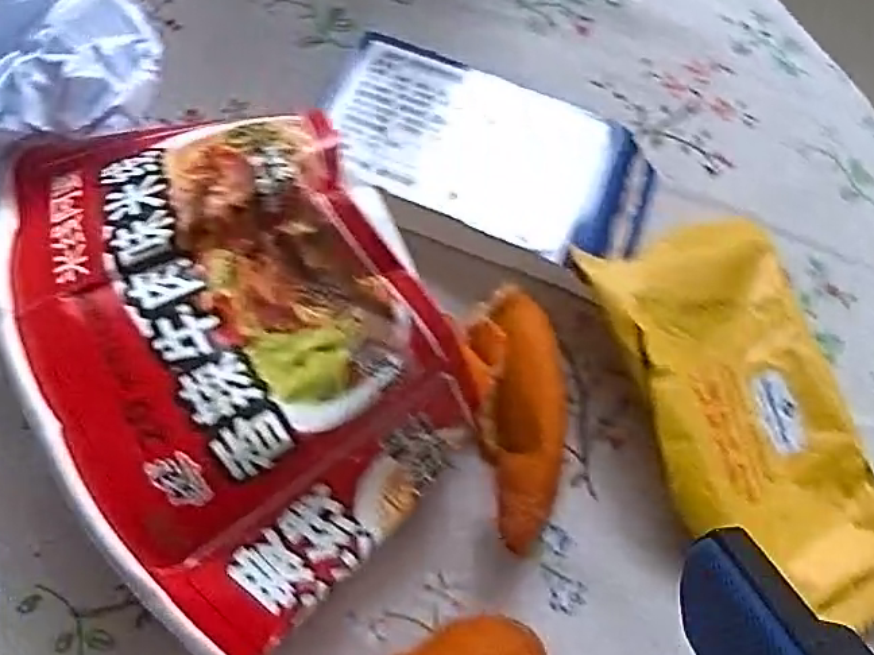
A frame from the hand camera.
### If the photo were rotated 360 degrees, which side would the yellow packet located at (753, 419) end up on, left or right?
right

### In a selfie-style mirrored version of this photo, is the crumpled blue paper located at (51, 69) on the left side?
no

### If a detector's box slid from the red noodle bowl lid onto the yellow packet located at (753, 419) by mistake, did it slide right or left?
right

